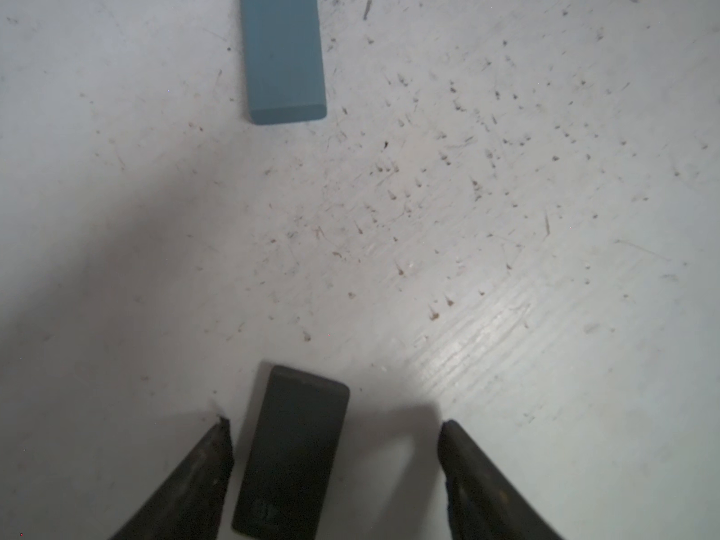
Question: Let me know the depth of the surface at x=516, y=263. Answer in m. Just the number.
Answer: 0.107

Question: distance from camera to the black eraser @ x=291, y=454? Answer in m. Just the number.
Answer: 0.088

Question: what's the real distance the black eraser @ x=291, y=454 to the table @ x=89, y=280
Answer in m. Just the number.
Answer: 0.083

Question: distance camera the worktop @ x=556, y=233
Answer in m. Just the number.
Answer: 0.109

